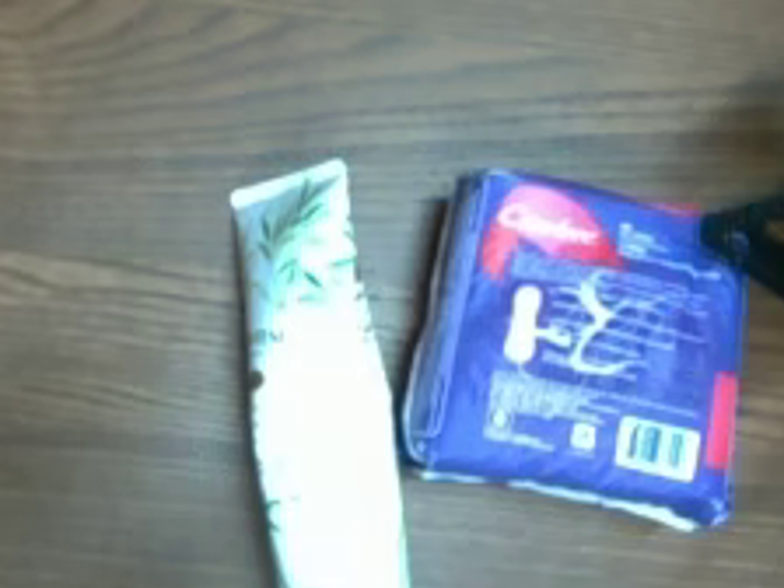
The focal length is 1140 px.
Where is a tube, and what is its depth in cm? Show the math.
Position in the image: (323, 411)
Edges: (257, 448), (393, 434)
Apparent size = sqrt((393 - 257)^2 + (448 - 434)^2) = 137 px
True size: about 5.4 cm
Distance from the camera = focal length * true size / apparent size = 1140 * 5.4 / 137 = 44.9 cm
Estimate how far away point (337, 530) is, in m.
0.434
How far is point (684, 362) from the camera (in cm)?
45.6
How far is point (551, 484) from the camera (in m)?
0.455
